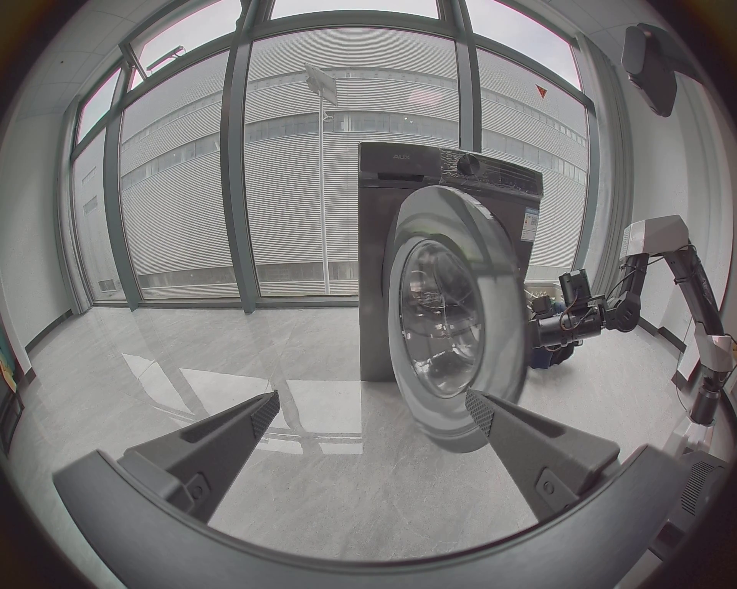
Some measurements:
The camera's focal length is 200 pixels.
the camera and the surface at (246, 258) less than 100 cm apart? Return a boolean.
false
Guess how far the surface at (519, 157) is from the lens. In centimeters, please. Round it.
106 cm
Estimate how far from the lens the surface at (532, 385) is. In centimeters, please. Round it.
69 cm
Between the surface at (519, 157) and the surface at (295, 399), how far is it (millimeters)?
2018 mm
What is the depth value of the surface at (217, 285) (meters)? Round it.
1.34 m
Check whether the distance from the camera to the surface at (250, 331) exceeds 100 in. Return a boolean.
false
